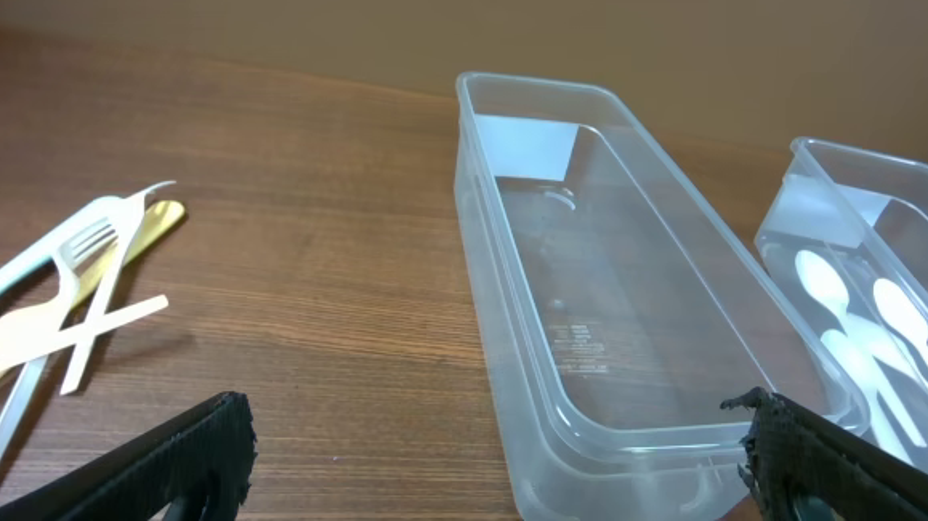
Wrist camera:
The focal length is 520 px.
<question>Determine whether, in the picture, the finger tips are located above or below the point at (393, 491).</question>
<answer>In the picture, the finger tips are above the point at (393, 491).</answer>
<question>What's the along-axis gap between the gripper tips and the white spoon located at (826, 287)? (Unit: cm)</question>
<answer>It's 28.1 cm.</answer>
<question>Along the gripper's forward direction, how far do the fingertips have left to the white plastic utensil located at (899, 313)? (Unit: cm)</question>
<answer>That'd be 25.6 cm.</answer>
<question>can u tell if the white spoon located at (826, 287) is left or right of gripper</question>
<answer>I'd say right.</answer>
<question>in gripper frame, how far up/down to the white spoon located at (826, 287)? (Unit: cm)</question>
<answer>The gripper's vertical error to the white spoon located at (826, 287), expressed in its own frame, is 14.7 cm down.</answer>
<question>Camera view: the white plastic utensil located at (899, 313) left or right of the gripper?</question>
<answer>Confirmed: right.</answer>
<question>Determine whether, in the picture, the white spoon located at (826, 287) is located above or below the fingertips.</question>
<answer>In the picture, the white spoon located at (826, 287) is above the fingertips.</answer>
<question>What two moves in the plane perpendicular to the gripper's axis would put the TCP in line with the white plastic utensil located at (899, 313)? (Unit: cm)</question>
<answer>Go 30.2 cm to the right and 15.5 cm down.</answer>
